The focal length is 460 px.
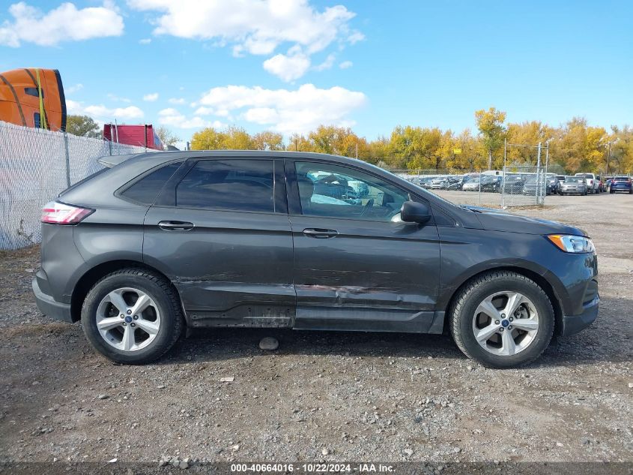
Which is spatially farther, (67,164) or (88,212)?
(67,164)

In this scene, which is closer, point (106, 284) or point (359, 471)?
point (359, 471)

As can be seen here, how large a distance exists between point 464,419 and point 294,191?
206 centimetres

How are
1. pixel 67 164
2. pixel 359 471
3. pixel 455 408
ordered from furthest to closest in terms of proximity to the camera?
pixel 67 164 > pixel 455 408 > pixel 359 471

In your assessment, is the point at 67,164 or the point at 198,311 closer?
the point at 198,311

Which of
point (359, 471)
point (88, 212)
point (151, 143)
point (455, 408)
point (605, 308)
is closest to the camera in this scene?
point (359, 471)

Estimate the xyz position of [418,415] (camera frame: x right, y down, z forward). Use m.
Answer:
(0.67, 1.16, 3.02)

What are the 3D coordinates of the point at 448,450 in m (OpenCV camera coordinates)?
(0.76, 1.22, 2.64)

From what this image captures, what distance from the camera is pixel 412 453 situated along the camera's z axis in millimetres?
2611

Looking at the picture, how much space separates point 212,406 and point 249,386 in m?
0.35

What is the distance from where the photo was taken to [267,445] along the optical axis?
2666mm

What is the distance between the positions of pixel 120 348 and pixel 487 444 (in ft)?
9.00

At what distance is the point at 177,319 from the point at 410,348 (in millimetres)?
2032

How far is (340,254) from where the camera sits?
3.57 metres

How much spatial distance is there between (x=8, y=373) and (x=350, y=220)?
2890 millimetres

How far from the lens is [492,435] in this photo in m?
2.79

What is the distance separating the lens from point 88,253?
3602 mm

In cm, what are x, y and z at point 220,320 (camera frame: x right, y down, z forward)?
(-77, 67, 372)

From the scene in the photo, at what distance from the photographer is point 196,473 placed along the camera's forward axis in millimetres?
2424

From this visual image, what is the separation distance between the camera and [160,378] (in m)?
3.49

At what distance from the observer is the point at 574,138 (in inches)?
2507

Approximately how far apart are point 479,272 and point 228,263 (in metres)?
1.97

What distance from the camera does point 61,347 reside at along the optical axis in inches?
159
